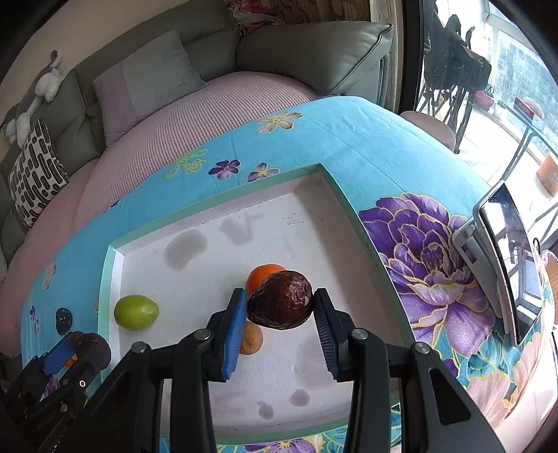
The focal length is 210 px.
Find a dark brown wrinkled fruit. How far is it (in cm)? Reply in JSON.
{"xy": [281, 304], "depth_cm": 10.2}
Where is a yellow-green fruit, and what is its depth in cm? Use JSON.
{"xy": [136, 312], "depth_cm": 16.7}
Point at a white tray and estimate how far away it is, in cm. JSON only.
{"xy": [187, 260], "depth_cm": 22.2}
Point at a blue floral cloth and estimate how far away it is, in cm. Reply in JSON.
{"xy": [409, 189], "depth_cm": 20.7}
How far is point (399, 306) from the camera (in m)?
0.135
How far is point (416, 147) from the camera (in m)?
0.242
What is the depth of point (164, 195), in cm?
29.2
